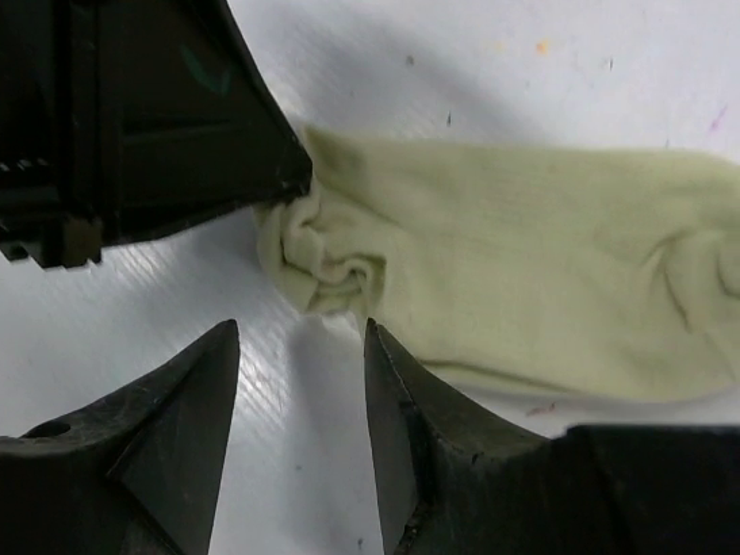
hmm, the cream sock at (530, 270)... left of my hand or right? right
